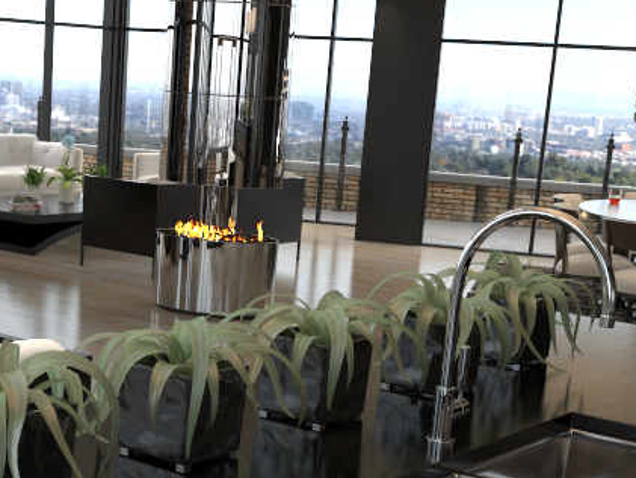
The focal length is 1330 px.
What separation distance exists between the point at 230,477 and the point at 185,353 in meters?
0.22

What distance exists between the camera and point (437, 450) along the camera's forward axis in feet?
7.37

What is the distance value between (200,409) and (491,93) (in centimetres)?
1195

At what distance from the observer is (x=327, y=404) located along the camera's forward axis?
2330 mm

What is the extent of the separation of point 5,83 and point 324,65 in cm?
353

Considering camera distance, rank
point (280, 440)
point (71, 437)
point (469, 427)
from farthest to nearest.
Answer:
1. point (469, 427)
2. point (280, 440)
3. point (71, 437)

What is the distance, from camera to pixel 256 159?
897cm

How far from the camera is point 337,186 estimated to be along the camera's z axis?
15.3 metres

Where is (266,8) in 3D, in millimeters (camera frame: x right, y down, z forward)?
(-345, -1474, 8848)

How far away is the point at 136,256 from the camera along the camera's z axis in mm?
11758

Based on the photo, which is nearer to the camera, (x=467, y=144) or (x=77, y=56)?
(x=467, y=144)

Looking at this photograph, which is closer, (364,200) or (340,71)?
(364,200)

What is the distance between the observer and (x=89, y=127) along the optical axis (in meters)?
15.5

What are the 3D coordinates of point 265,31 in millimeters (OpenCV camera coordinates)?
(-355, -1334, 8862)

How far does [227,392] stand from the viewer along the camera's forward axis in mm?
2074

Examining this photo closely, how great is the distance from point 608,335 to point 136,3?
12805 mm

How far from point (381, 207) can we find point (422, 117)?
38.7 inches

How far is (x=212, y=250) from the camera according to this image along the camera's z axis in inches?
355

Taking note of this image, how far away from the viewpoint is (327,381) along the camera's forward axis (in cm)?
232

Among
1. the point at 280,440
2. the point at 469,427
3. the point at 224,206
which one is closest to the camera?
the point at 280,440

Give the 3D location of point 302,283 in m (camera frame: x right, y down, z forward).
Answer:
(-0.13, 0.36, 10.91)

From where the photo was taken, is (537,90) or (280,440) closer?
(280,440)

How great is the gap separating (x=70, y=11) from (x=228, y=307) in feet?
23.0
